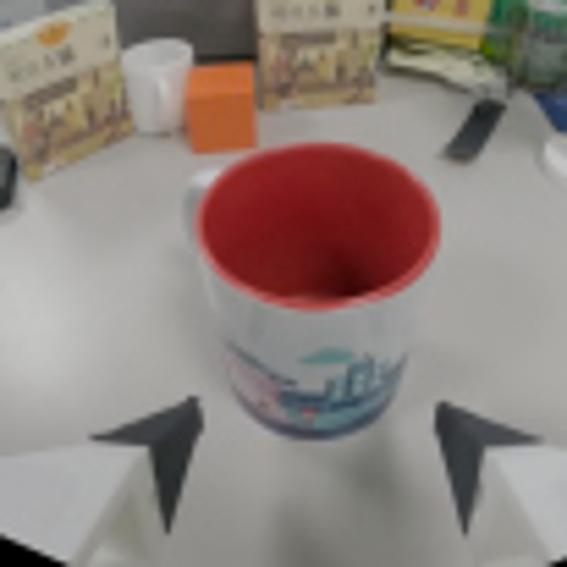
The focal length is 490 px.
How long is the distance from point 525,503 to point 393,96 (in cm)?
37.4

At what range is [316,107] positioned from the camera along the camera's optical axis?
367 mm

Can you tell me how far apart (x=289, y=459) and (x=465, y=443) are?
9.6cm

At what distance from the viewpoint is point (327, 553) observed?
163mm

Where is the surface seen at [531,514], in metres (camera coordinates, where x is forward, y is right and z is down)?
(0.070, 0.042, 0.043)

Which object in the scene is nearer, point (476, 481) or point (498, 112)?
point (476, 481)

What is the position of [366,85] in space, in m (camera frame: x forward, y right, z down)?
(0.354, 0.065, -0.156)

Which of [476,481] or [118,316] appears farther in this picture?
[118,316]

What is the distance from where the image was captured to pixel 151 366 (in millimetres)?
222

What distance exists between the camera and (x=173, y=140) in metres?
0.349

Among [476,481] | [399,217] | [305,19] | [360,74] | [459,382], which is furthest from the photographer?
[360,74]

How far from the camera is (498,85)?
37.4cm

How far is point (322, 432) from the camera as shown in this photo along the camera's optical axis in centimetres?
18.6

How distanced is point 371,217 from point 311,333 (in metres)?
0.072

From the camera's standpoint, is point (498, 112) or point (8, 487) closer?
point (8, 487)

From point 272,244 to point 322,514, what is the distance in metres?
0.115

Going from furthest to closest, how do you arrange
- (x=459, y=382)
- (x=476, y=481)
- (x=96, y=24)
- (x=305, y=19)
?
(x=305, y=19) → (x=96, y=24) → (x=459, y=382) → (x=476, y=481)

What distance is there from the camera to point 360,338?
13.7 cm

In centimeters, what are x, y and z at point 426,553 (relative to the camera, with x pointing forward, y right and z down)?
(15.9, 5.2, 10.8)

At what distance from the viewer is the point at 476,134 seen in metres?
0.330

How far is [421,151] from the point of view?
327 mm

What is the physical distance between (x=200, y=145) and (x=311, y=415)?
0.224 m

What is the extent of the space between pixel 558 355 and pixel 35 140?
354mm
